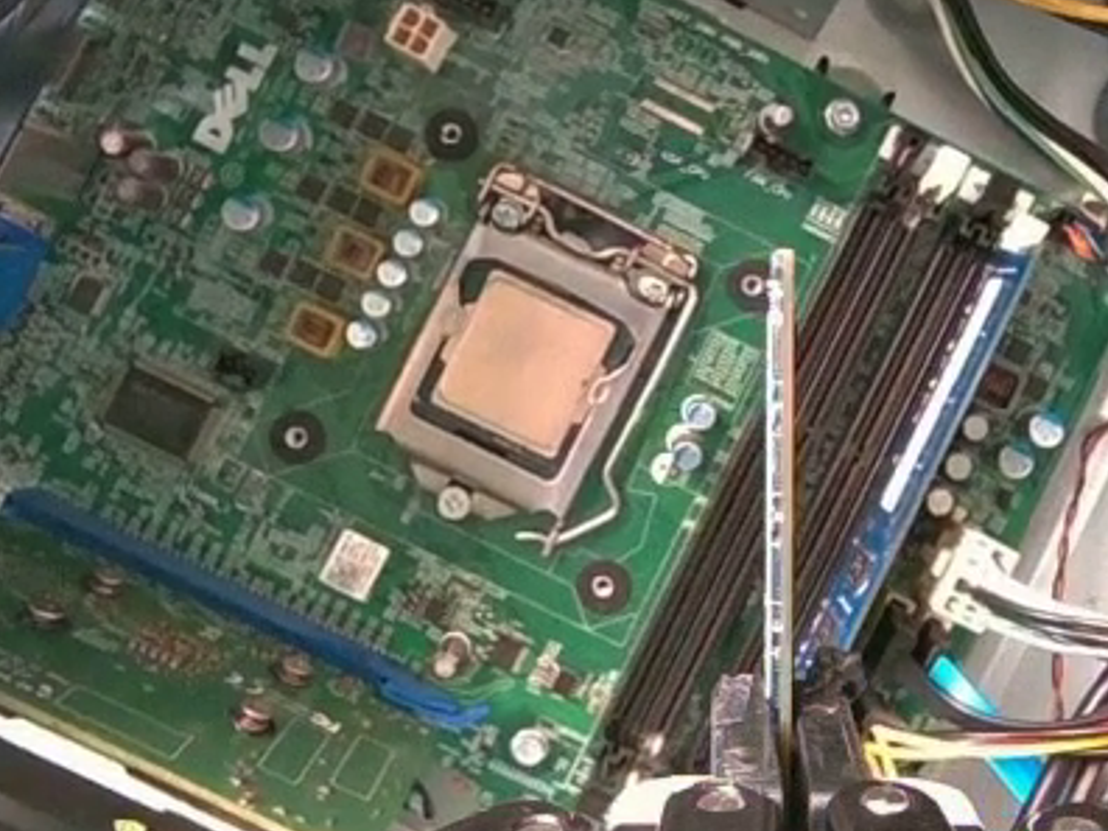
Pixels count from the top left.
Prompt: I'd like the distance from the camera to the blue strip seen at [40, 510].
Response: 23.1 cm

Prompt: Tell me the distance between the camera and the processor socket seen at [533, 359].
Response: 24.3 cm

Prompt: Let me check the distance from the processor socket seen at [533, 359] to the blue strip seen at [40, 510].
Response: 10.7 cm

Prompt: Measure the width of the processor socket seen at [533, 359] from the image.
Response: 5.0 cm

